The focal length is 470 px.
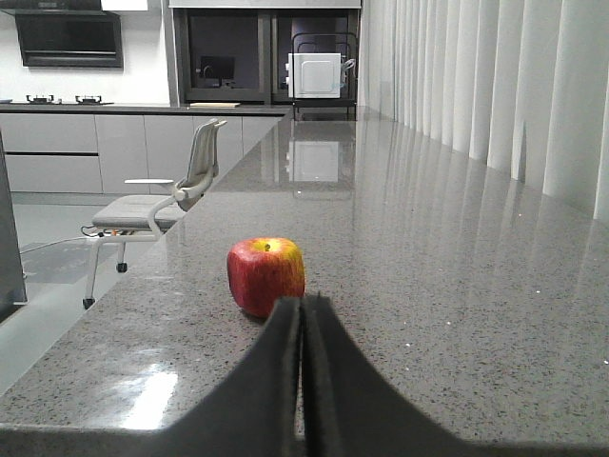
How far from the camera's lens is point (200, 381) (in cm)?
34.2

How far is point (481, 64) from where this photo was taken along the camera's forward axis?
4.300 ft

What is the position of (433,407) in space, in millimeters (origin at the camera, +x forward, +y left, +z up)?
(317, -86, -131)

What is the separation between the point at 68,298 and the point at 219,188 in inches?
70.84

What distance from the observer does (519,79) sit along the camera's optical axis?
1.09 m

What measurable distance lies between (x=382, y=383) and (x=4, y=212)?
8.196 feet

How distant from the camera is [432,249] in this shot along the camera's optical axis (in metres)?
0.62

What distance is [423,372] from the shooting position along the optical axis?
356 mm

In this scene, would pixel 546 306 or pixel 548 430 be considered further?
pixel 546 306

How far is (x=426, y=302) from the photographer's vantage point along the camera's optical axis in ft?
1.54

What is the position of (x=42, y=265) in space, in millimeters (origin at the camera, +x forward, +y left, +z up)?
(2816, 1556, -312)

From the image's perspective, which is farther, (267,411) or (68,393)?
(68,393)

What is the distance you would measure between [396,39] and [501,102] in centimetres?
159.2

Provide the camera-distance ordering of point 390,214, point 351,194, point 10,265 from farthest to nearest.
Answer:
point 10,265, point 351,194, point 390,214

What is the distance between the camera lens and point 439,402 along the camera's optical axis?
324 mm

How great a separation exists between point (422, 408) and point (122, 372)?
0.22 m

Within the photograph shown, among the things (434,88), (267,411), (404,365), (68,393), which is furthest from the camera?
(434,88)

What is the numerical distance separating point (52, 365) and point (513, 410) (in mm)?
334

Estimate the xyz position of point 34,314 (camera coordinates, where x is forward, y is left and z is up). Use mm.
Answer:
(2219, 1262, -478)

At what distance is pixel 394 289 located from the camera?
1.637 ft

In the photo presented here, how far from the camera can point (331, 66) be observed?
274.3 cm

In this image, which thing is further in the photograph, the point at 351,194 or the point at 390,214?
the point at 351,194

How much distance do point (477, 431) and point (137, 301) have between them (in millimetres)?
325
